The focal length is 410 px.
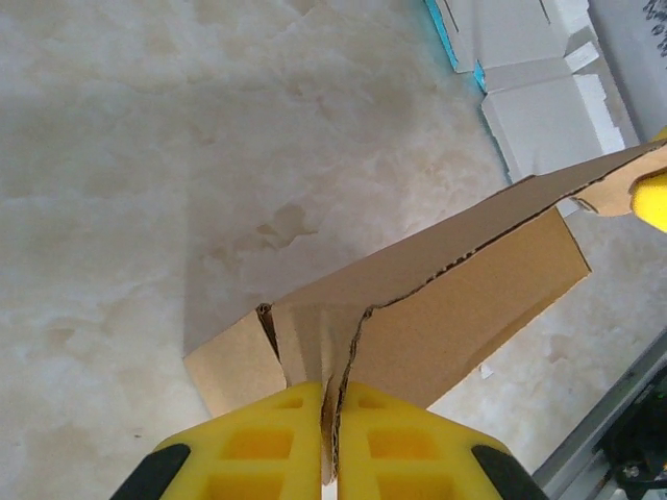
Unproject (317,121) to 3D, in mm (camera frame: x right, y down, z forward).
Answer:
(-7, -104, 321)

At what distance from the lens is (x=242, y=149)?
28.5 centimetres

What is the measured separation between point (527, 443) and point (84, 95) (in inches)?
17.04

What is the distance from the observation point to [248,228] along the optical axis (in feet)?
0.906

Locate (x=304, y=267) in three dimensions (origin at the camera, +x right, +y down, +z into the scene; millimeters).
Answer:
(-15, 10, 290)

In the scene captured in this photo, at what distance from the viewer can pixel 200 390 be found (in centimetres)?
23.3

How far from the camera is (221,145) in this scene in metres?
0.279

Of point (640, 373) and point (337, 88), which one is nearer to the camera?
point (337, 88)

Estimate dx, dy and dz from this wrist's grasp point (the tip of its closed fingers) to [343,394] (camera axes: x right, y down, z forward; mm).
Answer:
(3, -6, -11)

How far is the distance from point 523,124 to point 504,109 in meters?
0.031

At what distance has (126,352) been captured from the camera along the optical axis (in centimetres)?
22.7

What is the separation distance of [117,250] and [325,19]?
25.7 centimetres

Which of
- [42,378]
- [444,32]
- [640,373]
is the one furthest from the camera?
[640,373]

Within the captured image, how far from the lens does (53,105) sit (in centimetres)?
23.4

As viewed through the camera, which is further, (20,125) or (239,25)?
(239,25)

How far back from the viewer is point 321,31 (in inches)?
13.43

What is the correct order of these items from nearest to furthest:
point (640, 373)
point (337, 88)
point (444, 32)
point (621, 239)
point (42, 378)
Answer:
point (42, 378), point (337, 88), point (444, 32), point (640, 373), point (621, 239)

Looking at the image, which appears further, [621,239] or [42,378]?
[621,239]

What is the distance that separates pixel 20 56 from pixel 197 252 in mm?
147

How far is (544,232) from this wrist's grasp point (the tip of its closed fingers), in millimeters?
128

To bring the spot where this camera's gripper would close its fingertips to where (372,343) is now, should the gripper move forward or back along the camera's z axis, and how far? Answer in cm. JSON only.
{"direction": "forward", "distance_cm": 2.8}

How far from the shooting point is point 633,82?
0.635m

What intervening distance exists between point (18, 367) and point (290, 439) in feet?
0.661

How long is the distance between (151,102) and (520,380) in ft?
1.233

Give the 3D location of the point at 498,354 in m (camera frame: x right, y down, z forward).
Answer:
(0.154, 0.090, 0.364)

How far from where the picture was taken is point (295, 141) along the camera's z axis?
0.308 meters

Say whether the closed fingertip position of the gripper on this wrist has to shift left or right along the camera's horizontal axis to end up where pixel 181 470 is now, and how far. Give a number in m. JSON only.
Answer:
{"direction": "left", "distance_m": 0.021}
